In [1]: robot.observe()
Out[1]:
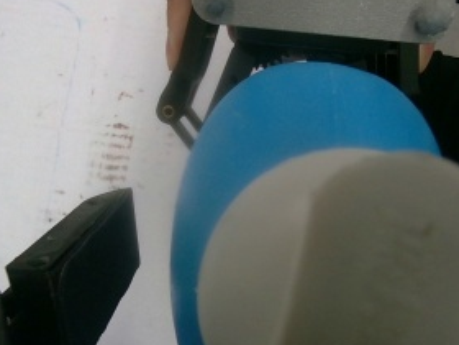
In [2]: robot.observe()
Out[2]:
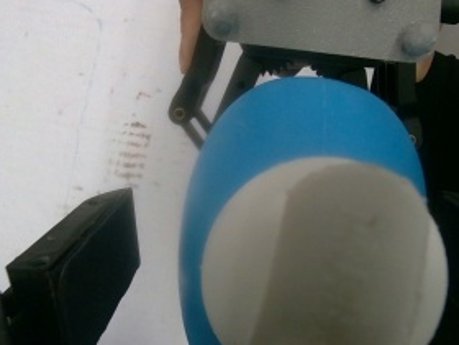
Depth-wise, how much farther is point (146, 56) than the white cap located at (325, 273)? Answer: Compared with the white cap located at (325, 273), point (146, 56) is farther from the lens by 34.5cm.
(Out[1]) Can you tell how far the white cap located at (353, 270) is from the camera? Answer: The white cap located at (353, 270) appears at a camera distance of 5.9cm.
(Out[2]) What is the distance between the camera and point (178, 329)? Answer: The camera sees point (178, 329) at a depth of 38.9cm.
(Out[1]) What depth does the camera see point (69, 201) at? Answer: The range from the camera to point (69, 201) is 38.9cm.
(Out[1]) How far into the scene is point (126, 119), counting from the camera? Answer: The distance from the camera to point (126, 119) is 39.0cm.
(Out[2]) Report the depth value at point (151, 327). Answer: In camera coordinates, point (151, 327) has a depth of 39.0cm.
